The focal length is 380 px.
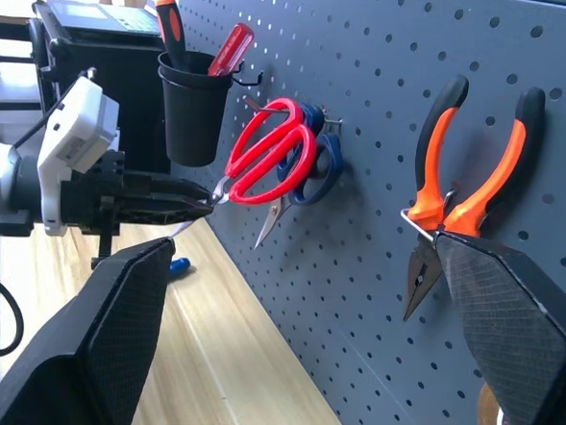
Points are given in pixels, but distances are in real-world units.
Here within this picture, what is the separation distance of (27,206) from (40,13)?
682mm

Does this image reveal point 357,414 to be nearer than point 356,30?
No

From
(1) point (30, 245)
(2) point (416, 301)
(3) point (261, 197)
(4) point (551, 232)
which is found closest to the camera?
(4) point (551, 232)

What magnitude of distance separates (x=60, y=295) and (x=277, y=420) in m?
0.299

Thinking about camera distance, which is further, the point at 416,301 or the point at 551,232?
the point at 416,301

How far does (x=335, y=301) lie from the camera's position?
1.166 ft

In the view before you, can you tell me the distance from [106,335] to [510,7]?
23.7 centimetres

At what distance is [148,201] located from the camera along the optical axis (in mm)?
285

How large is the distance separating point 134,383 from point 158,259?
2.9 centimetres

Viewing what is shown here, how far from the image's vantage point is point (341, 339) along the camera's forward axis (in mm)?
357

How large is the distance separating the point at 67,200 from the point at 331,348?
27.0 centimetres

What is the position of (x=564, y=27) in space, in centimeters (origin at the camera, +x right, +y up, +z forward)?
(13.2, 8.7, 18.1)

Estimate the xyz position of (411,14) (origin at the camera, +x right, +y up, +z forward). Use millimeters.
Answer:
(83, 128, 246)

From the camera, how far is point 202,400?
0.373 meters

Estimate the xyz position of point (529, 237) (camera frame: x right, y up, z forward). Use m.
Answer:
(0.132, -0.014, 0.205)

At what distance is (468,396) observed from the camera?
25.2 centimetres

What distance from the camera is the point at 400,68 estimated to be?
0.258 meters

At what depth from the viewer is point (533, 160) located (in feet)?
0.654

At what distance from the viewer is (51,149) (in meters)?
0.215

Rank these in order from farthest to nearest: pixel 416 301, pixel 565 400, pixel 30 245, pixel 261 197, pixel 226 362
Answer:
pixel 30 245 > pixel 226 362 > pixel 261 197 > pixel 416 301 > pixel 565 400

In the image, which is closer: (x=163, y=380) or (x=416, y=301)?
(x=416, y=301)

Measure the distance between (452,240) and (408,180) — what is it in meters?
0.171

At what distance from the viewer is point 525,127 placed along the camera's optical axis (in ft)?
0.634
